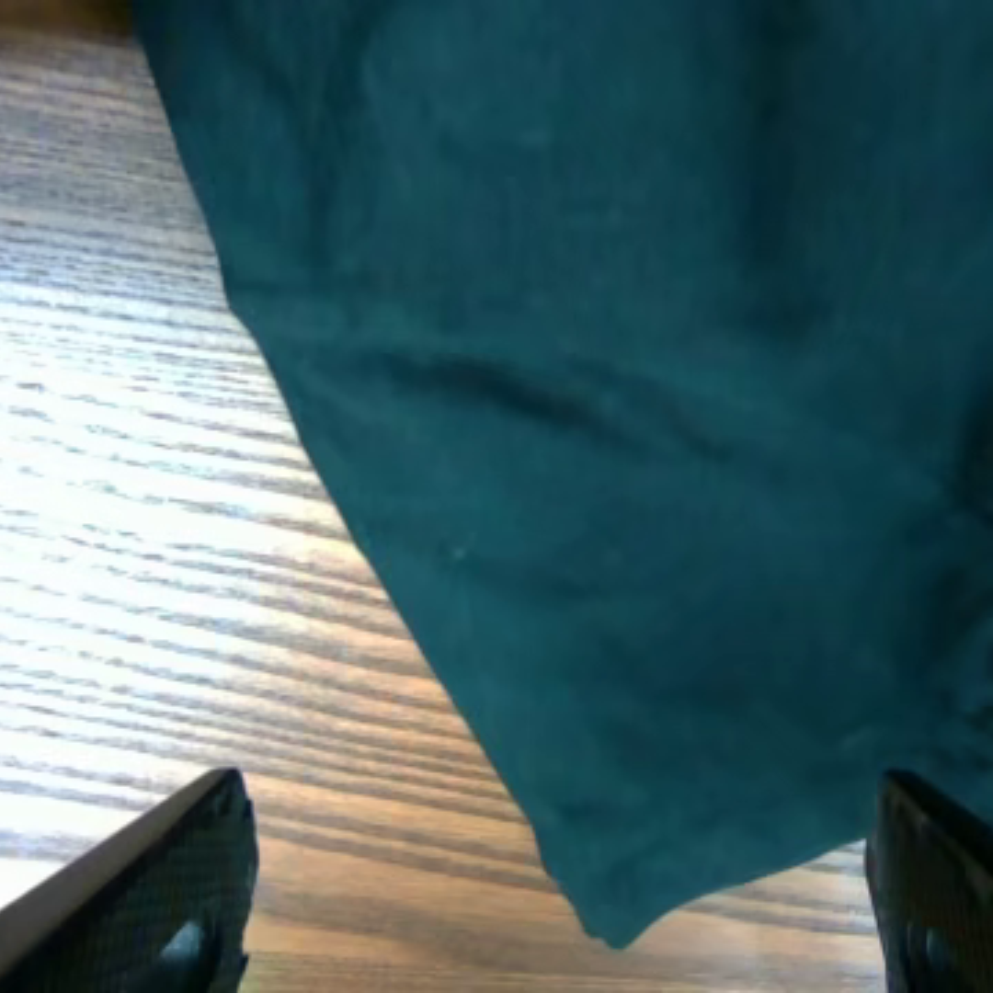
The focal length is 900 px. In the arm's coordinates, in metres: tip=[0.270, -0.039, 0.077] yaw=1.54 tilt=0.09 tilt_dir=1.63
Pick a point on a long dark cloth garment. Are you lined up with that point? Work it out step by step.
Long dark cloth garment: at (804, 315)
Where the gripper would land: (522, 470)
Gap right in the image ≈ 0.054 m
Gap up in the image ≈ 0.031 m
Image right, in the arm's axes = (cos(yaw), sin(yaw)) = (cos(1.54), sin(1.54)) = (0.031, 1.000)
Image up, in the arm's axes = (-sin(yaw), cos(yaw)) = (-1.000, 0.031)
Move = gap right × image right + gap up × image up = 0.054 × (0.031, 1.000) + 0.031 × (-1.000, 0.031) = (-0.029, 0.055) m
Target = tip + move = (0.270, -0.039) + (-0.029, 0.055) = (0.241, 0.016) m
Distance to move = √((-0.029)² + 0.055²) = 0.062 m
Lined up (within 0.02 m)? 0.062 ≥ 0.02, so no
